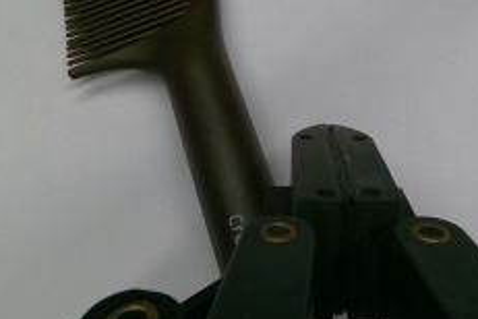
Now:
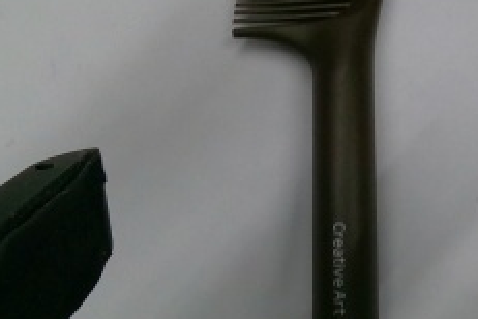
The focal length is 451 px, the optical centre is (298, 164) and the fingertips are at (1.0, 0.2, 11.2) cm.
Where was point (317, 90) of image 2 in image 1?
[175, 99]
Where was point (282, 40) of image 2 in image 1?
[124, 64]
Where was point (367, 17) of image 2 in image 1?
[206, 11]
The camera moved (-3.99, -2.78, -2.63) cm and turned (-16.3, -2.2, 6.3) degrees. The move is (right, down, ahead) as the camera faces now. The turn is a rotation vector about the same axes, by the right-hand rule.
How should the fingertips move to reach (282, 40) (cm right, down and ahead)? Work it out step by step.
Same point in image 1: (124, 64)
Lens distortion: small
Without the rotation = (124, 64) rotated by (16.3, 2.2, -6.3) degrees = (108, -59)
Disparity in x = 108 − 282 = -174 px
Pixels from centre = 108 − 298 = -190 px
Depth = (focal length × move right − pixels from centre × move ahead) / disparity = (451 × (-3.99) − (-190) × (-2.63)) / (-174) = (-1799.49 − 499.7) / (-174) = -2299.19 / (-174) = 13.2 cm
Right of the camera = (x − centre x) × depth / focal length = (282 − 298) × 13.2 / 451 = -0.5 cm
Down from the camera = (y − centre y) × depth / focal length = (40 − 164) × 13.2 / 451 = -3.6 cm
Offset = (right, down, depth) − fingertips = (-0.5, -3.6, 13.2) − (1.0, 0.2, 11.2) = (-1.5, -3.8, 2.0) cm
Between the fingers? no
